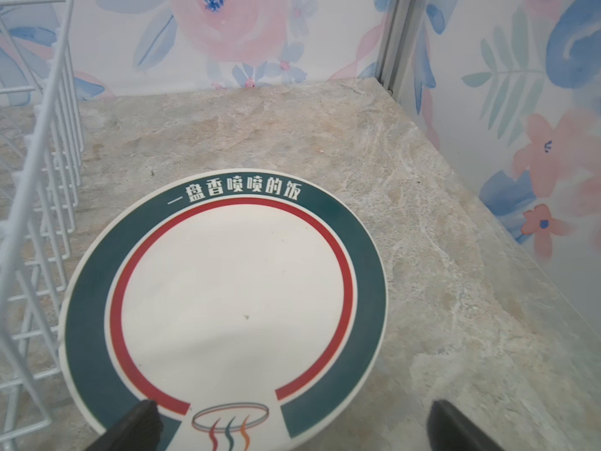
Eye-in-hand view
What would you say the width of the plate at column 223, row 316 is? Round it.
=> Approximately 17 centimeters.
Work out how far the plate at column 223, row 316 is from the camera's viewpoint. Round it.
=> Its depth is about 17 centimeters.
